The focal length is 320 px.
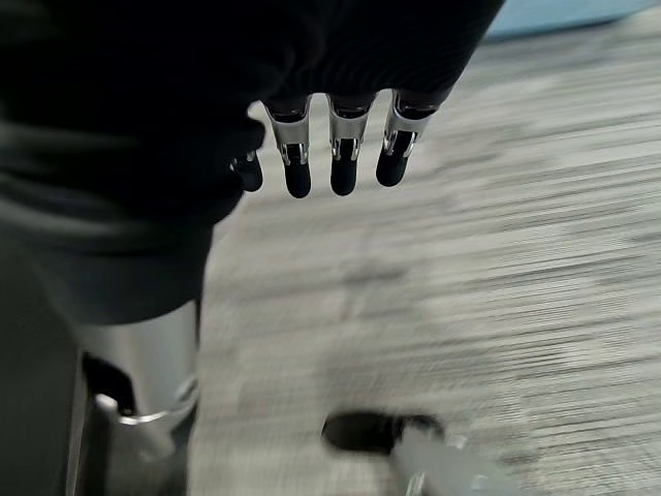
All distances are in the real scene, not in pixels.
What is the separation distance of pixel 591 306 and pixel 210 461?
0.708 meters

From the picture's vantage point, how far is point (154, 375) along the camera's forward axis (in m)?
0.076

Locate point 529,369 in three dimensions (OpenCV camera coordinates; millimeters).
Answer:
(354, 174, 543)

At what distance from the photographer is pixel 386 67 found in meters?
0.076

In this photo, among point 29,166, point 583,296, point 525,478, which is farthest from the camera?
point 583,296

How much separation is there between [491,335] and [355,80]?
591mm

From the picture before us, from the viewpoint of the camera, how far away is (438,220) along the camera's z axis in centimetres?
64.8

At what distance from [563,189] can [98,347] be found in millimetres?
826

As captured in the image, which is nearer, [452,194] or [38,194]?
[38,194]

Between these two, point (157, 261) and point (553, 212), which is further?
point (553, 212)

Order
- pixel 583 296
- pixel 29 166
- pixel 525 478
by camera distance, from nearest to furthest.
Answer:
pixel 29 166 → pixel 525 478 → pixel 583 296

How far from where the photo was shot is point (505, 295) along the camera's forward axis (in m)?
0.586

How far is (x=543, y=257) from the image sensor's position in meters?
0.611

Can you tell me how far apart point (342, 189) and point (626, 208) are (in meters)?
0.735

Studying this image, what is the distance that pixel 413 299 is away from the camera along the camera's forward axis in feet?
1.963

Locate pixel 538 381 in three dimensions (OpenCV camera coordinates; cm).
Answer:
(36.5, 19.2, 53.5)

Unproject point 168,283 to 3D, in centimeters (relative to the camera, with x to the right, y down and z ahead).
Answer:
(-3.0, 0.4, 6.7)

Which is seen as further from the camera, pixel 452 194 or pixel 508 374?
pixel 452 194

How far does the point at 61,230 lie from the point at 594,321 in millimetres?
749

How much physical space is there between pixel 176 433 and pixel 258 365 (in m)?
0.513

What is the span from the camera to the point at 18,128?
43 mm

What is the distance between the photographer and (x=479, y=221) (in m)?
0.639

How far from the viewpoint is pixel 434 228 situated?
2.108 ft
